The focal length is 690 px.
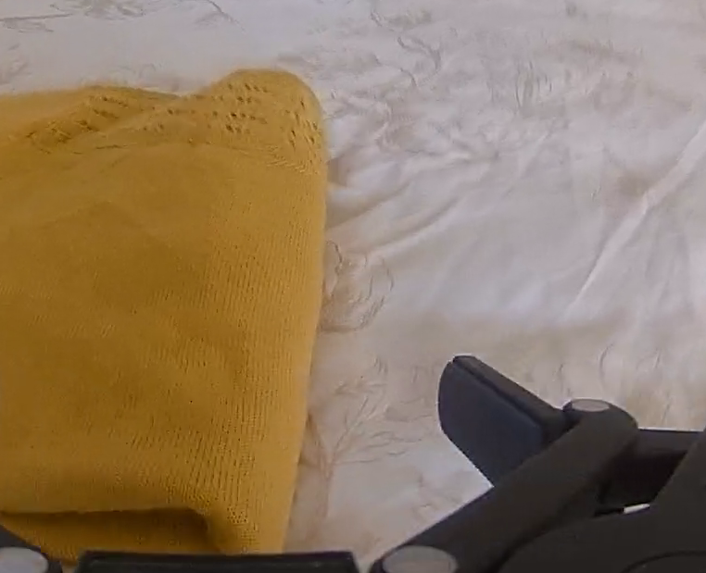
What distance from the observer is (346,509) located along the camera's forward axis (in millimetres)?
179

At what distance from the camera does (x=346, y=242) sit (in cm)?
26.7

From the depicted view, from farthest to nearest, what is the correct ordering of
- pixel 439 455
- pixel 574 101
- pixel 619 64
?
1. pixel 619 64
2. pixel 574 101
3. pixel 439 455

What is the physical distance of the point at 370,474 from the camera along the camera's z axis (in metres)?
0.188

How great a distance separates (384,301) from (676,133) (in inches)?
7.55

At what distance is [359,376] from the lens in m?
0.217

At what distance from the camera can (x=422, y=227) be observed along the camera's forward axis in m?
0.270

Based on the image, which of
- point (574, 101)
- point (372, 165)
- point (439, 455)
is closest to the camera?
point (439, 455)

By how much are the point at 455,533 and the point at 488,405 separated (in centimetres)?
4.8

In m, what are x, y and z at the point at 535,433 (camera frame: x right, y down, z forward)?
(0.028, 0.022, 0.099)

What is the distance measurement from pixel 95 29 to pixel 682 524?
496 millimetres

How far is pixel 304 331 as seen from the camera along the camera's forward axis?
8.47 inches

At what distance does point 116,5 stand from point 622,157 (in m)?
0.395

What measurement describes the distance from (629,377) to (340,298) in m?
0.103

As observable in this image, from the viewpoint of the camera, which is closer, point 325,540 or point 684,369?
point 325,540

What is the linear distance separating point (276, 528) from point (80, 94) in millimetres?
249

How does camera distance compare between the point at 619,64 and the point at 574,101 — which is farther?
the point at 619,64

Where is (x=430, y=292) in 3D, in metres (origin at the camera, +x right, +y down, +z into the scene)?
(0.027, 0.003, 0.244)

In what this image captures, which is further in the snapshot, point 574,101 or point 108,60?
point 108,60

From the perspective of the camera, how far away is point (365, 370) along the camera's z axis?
0.219m

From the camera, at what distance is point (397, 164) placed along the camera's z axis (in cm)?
30.3

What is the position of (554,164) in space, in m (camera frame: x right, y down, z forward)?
(0.092, -0.052, 0.300)

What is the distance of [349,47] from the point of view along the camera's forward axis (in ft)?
1.304
